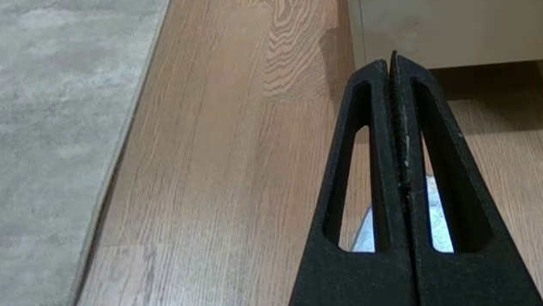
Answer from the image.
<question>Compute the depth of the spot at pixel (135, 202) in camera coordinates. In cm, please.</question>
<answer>approx. 103.9 centimetres</answer>
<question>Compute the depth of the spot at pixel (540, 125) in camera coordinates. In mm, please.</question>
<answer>approx. 964 millimetres</answer>
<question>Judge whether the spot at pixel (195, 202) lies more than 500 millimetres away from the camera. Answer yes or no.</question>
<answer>yes</answer>
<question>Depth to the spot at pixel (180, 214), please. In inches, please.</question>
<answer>approx. 39.5 inches</answer>
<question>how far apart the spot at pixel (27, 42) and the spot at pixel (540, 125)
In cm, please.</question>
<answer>approx. 117.1 centimetres</answer>
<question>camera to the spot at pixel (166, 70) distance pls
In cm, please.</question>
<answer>approx. 123.5 centimetres</answer>
